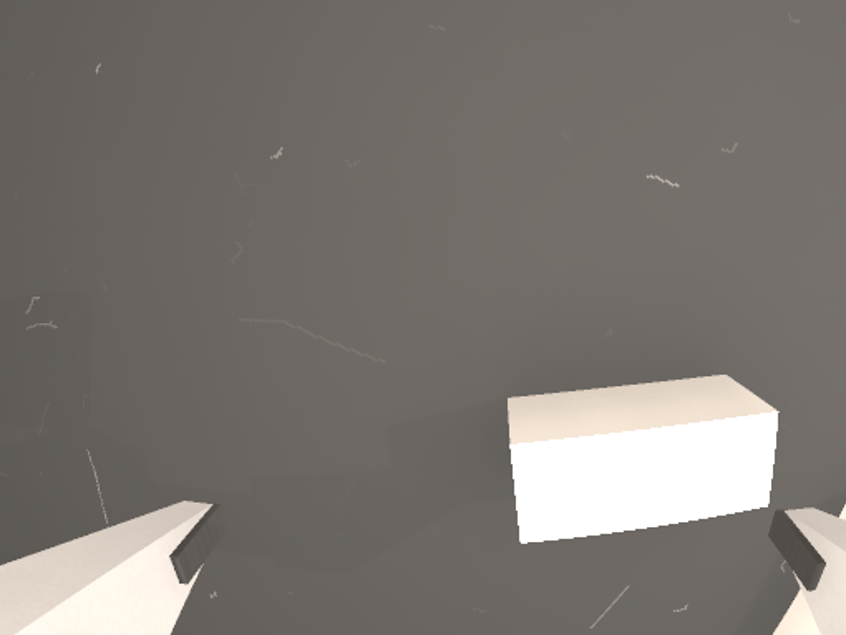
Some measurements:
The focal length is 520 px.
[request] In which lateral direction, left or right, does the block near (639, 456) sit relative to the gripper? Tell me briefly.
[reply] The block near (639, 456) is positioned to the gripper's right.
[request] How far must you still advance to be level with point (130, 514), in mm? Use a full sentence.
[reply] Ignoring sideways offset, point (130, 514) is ahead of the fingertips along the tool axis by 55 mm.
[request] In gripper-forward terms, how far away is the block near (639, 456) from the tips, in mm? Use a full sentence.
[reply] The approach depth from the fingertips to the block near (639, 456) is about 26 mm.
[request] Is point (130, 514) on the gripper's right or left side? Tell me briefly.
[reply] Relative to the gripper, point (130, 514) is on the left.
